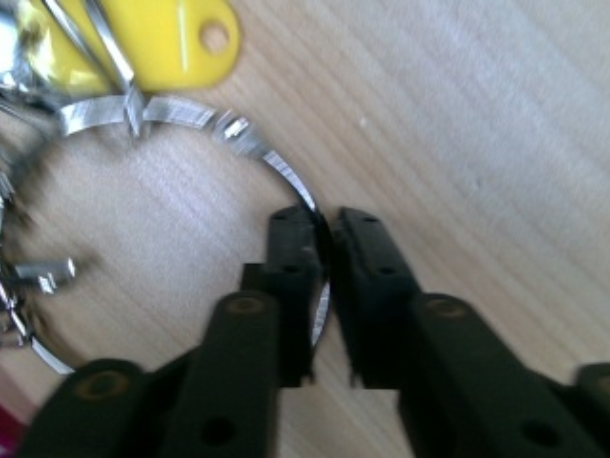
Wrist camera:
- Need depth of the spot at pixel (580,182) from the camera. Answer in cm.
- About 10.6 cm from the camera.
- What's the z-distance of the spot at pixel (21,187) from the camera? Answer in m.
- 0.101 m from the camera.
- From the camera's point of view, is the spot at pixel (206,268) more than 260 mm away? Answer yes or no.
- No
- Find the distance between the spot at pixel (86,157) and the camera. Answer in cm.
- About 10.0 cm.
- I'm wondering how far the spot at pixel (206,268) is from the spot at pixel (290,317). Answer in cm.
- It comes to 4.2 cm.
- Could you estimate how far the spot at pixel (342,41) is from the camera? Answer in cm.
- The camera is 9.5 cm from the spot at pixel (342,41).
